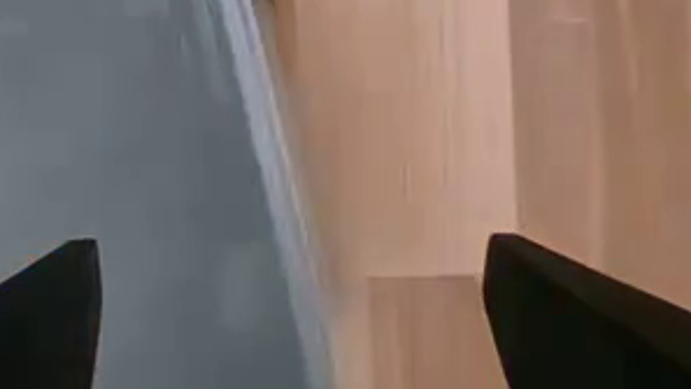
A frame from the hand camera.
From the lens, the point at (191, 285) is about 17 cm away.
From the look of it, the point at (538, 290) is 9 cm from the camera.
A straight line from the point at (480, 3) to the point at (345, 285) would be 7 cm long.
The point at (94, 280) sits 9 cm from the camera.
In camera coordinates, the point at (345, 285) has a depth of 17 cm.
The range from the camera to the point at (203, 182) is 17 cm.
The point at (480, 3) appears at a camera distance of 16 cm.
